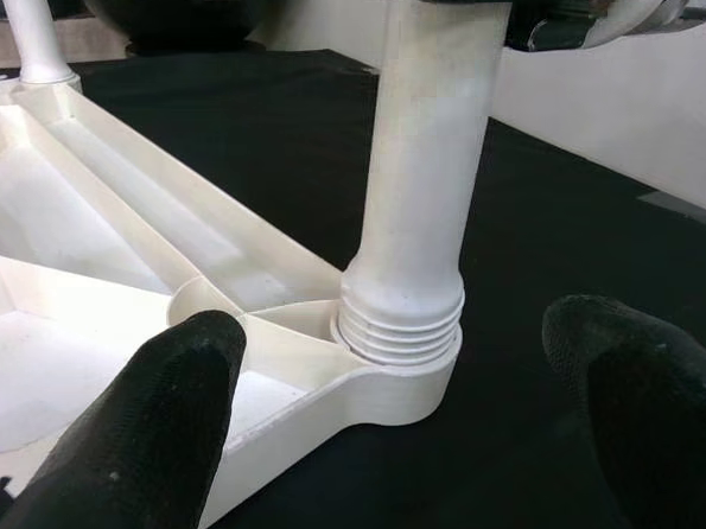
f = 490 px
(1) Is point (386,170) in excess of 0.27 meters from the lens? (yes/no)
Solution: No.
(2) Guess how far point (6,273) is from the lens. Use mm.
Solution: About 242 millimeters.
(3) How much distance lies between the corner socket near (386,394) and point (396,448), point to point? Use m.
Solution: My estimate is 0.025 meters.
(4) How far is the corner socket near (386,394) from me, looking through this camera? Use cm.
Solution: The corner socket near (386,394) sits about 21.1 centimeters away.
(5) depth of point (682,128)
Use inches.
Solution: It's about 17.3 inches away.
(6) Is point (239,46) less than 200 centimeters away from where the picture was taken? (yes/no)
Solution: Yes.
